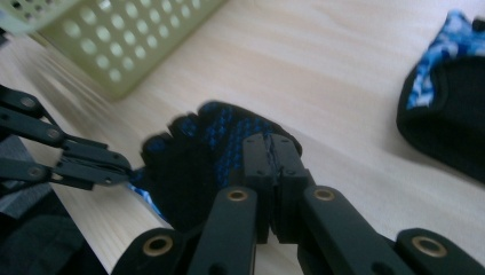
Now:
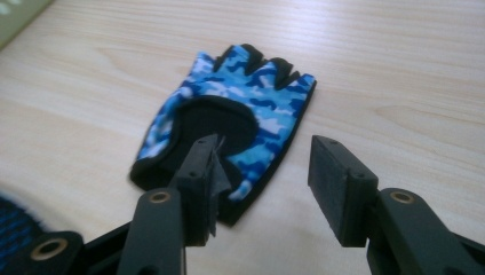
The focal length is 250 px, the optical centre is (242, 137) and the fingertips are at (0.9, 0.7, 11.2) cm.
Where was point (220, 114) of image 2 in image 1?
out of view
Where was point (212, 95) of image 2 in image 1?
[482, 54]
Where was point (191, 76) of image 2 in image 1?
[445, 35]
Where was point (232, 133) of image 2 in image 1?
out of view
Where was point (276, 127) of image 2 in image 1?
out of view
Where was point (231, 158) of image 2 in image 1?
out of view
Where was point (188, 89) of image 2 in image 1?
[453, 48]
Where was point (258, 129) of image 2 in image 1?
out of view
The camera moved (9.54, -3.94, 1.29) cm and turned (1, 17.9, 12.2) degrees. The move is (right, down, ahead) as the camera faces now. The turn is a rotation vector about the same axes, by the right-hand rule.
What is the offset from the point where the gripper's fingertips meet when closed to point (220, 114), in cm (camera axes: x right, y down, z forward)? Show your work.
Same point in image 1: out of view, so can't triangulate
Estimated depth ≈ 15.8 cm
Right of the camera = (x - centre x) * depth / focal length = (220 - 242) * 15.8 / 250 = -1.4 cm
Down from the camera = (y - centre y) * depth / focal length = (114 - 137) * 15.8 / 250 = -1.5 cm
From the fingertips = (right, down, depth) - fingertips = (-1.4, -1.5, 15.8) - (0.9, 0.7, 11.2) = (-2.3, -2.2, 4.6) cm
Is that point where the fingertips would close? no
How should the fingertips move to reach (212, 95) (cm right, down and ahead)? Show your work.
Same point in image 1: (482, 54)
Lens distortion: small
Corrected for the turn = (482, 54) rotated by (-1, -17.9, -12.2) degrees = (347, 42)
Parallax in x = 347 - 212 = 135 px
Pixels from centre = 347 - 242 = 105 px
Depth = (focal length * move right - pixels from centre * move ahead) / parallax = (250 * 9.54 - 105 * 1.29) / 135 = (2385 - 135.45) / 135 = 2249.55 / 135 = 16.7 cm
Right of the camera = (x - centre x) * depth / focal length = (212 - 242) * 16.7 / 250 = -2.0 cm
Down from the camera = (y - centre y) * depth / focal length = (95 - 137) * 16.7 / 250 = -2.8 cm
From the fingertips = (right, down, depth) - fingertips = (-2.0, -2.8, 16.7) - (0.9, 0.7, 11.2) = (-2.9, -3.5, 5.5) cm
Is that point where the fingertips would close? no
